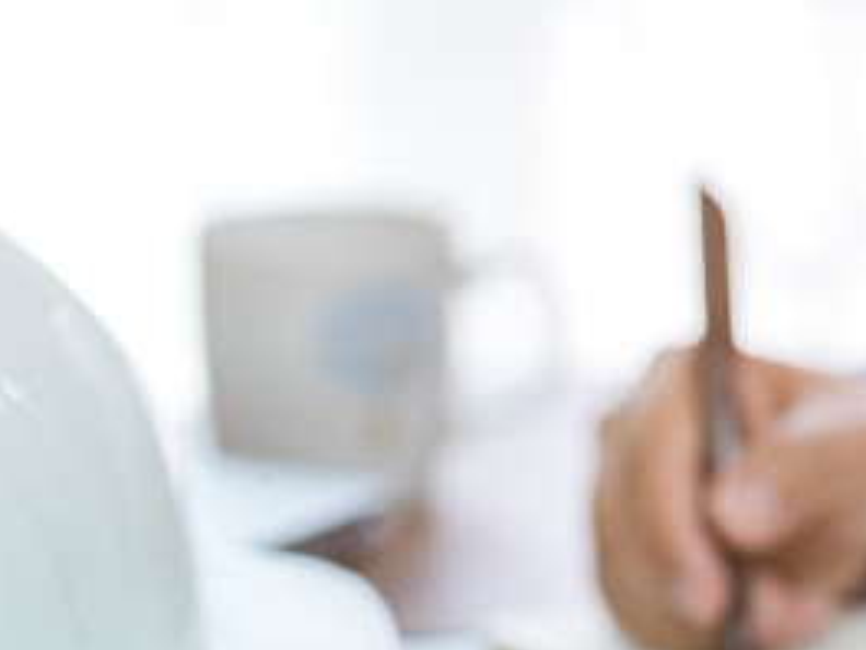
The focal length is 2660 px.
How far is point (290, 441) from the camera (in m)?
0.935
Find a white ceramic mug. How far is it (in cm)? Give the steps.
Pixel: (336, 339)
Opposite edges: (208, 313), (549, 379)
Span in the image = sqrt((549 - 208)^2 + (379 - 313)^2) = 347 px
Real span ≈ 12.0 cm
Depth = focal length * real span / span in the image = 2660 * 12.0 / 347 = 92.0 cm
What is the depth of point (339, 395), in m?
0.922
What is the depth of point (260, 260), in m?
0.903
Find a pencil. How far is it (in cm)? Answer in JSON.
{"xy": [723, 405], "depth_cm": 81.0}
